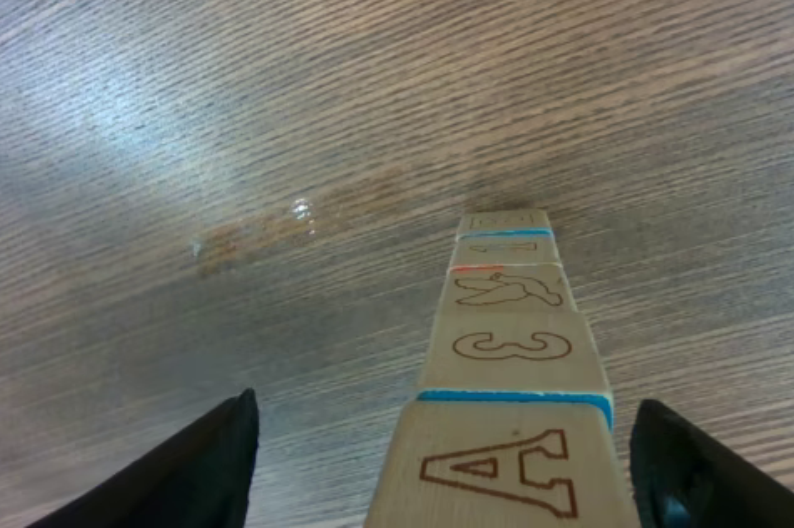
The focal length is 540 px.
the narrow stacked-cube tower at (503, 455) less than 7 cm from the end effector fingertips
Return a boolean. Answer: True
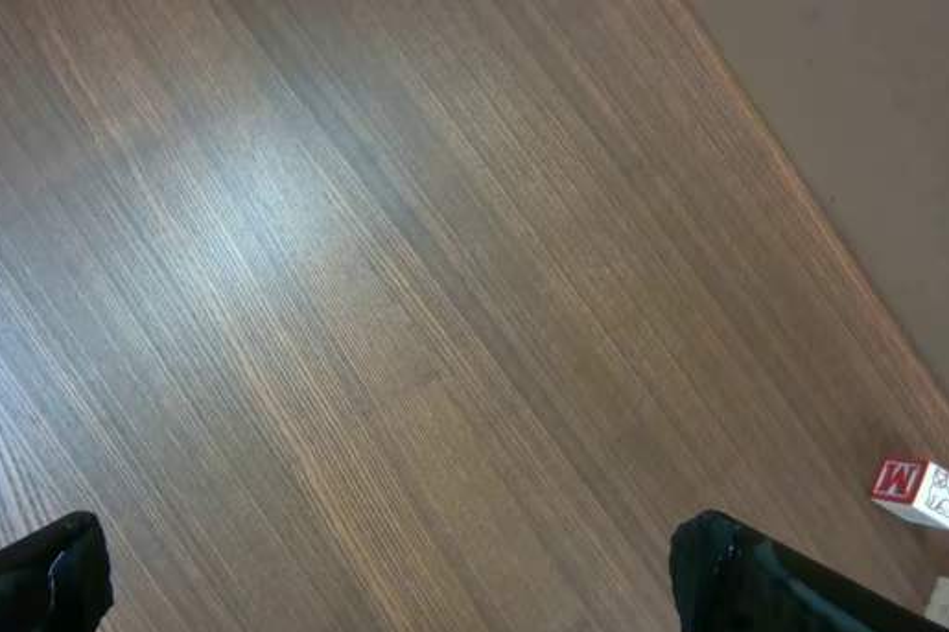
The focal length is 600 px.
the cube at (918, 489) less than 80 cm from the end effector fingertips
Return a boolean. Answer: True
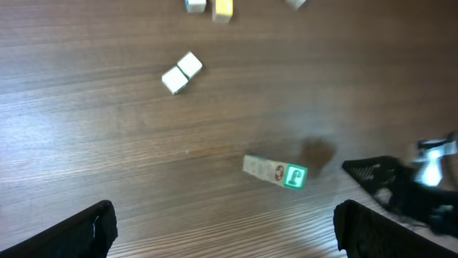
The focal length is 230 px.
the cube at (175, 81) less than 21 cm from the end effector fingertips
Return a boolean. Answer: False
